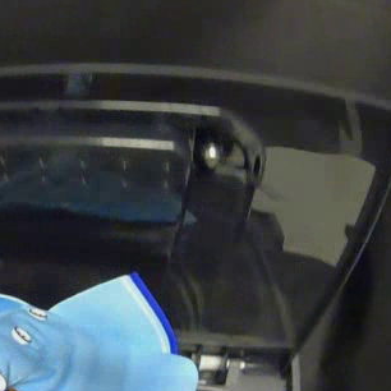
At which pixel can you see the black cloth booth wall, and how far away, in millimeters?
[54, 7], 601 millimeters

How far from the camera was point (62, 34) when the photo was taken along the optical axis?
0.63m

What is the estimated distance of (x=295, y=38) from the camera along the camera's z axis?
0.74m

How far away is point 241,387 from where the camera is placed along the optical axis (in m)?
0.32

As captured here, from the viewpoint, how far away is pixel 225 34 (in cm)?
70.6

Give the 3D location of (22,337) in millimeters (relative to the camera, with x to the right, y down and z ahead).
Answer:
(-63, 63, 142)

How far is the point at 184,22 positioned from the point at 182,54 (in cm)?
6.7

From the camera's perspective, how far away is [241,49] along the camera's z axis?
2.404 feet

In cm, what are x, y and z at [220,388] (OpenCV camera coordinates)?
(3.2, 15.6, 28.4)

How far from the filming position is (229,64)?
74.7 cm

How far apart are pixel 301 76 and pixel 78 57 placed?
43.2cm

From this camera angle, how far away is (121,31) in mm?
660

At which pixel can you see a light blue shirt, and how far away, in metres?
[79,366], 0.146 metres

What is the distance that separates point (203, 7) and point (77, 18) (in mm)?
219

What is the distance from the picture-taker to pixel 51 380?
0.446 ft
